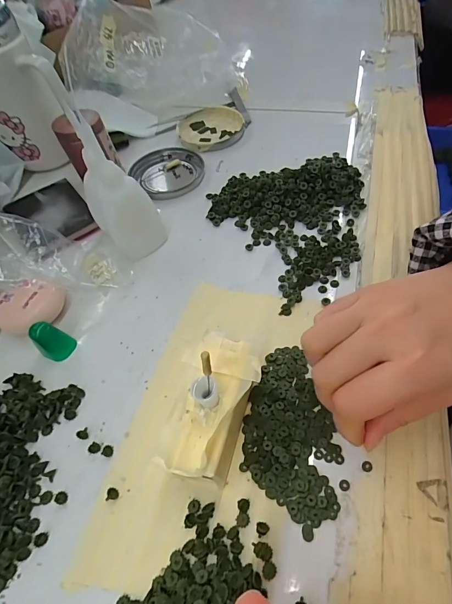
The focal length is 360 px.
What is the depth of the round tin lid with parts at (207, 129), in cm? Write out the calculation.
Edges: (178, 136), (245, 122)
Physical size ~ 8.2 cm
Size in pixels = sqrt((245 - 178)**2 + (136 - 122)**2) = 68 px
Distance = focal length * physical size / size in pixels = 360 * 8.2 / 68 = 43.4 cm
